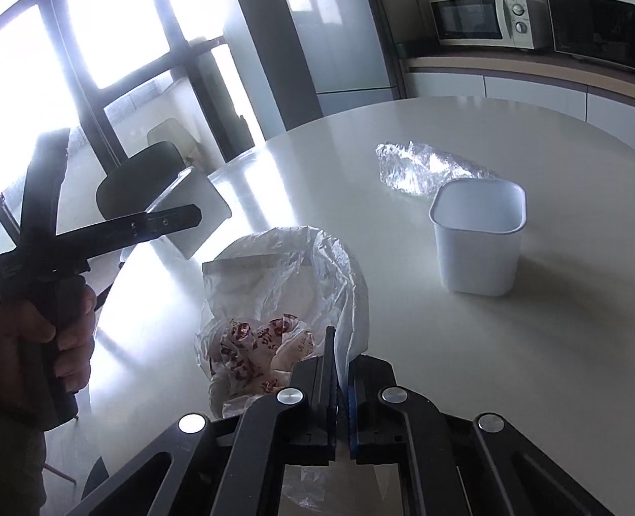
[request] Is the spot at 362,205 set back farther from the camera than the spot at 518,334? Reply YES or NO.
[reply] YES
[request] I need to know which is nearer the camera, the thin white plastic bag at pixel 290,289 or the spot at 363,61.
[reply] the thin white plastic bag at pixel 290,289
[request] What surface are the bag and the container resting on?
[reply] They are on a smooth, shiny, pale table with a curved edge.
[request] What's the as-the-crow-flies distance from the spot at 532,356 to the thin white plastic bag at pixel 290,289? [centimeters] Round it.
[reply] roughly 15 cm
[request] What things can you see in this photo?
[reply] There is a white plastic bag with red-marked wrapping inside, a white container, a crinkled silvery item, a black gripper, a hand holding a black device, a chair and microwave-style appliances.
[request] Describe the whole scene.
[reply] A black gripper reaches over a pale table toward a crumpled white plastic bag, with an empty-looking white container and a shiny silvery wrapper farther back. On the left, a hand holds a black device in front of bright windows. A counter with kitchen appliances is in the background.
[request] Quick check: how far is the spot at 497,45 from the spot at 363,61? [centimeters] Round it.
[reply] roughly 58 cm
